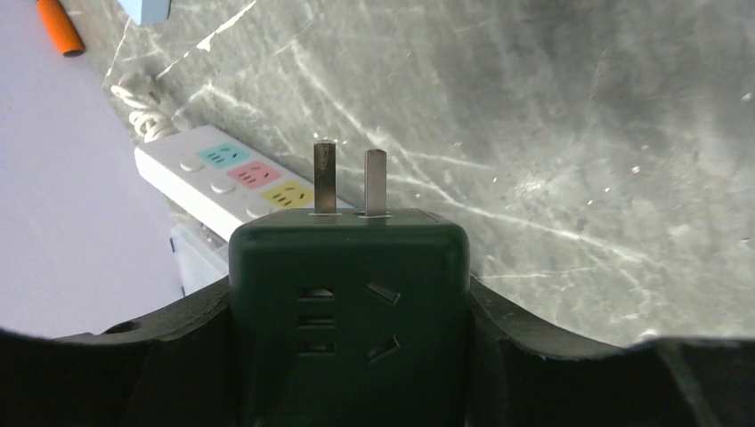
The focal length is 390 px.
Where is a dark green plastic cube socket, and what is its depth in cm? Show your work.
Pixel: (350, 282)
Edges: (233, 318), (469, 318)
Size in pixels = 469 - 233 = 236 px
Real size ~ 5.3 cm
Distance = focal length * real size / size in pixels = 390 * 5.3 / 236 = 8.8 cm
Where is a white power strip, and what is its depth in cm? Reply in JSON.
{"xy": [213, 175], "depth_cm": 31.1}
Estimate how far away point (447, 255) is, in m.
0.086
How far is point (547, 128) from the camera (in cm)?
18.9
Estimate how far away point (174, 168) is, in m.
0.311
